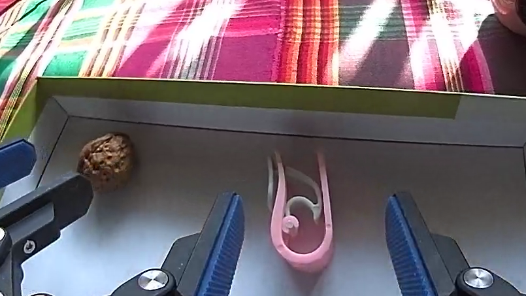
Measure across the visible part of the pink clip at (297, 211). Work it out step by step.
True size ≈ 2.1 cm
Edges: (271, 214), (330, 209)
Size in the image = √((330 − 271)² + (214 − 209)²) = 59 px
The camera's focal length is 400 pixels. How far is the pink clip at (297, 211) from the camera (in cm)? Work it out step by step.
Distance = focal length × true size ÷ size in the image = 400 × 2.1 ÷ 59 = 14.2 cm
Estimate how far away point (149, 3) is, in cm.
25.4
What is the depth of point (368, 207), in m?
0.155
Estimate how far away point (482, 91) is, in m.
0.183
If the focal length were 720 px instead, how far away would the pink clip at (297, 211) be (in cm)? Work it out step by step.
Distance = focal length × true size ÷ size in the image = 720 × 2.1 ÷ 59 = 25.6 cm
